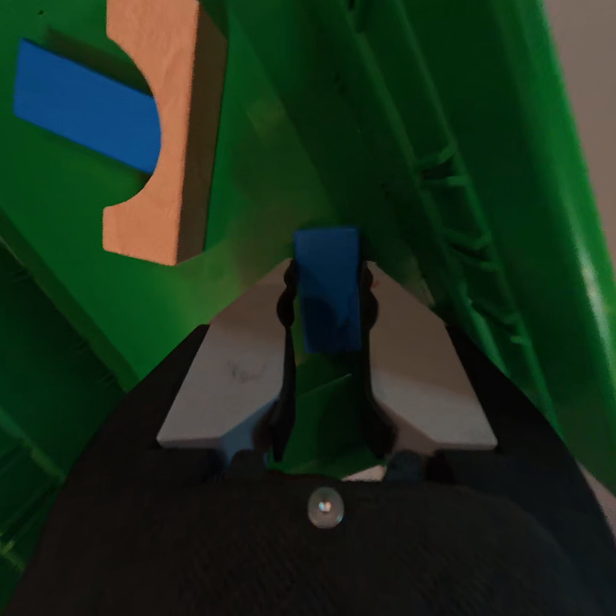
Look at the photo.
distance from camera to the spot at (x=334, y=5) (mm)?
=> 85 mm, roughly.
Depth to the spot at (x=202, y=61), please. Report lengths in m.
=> It's about 0.110 m away.
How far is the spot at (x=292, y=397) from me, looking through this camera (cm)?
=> 7.8 cm.
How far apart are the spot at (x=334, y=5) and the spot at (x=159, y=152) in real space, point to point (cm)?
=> Around 8.4 cm.
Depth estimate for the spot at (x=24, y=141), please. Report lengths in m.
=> I'd say 0.148 m.
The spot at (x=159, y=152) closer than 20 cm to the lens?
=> Yes.
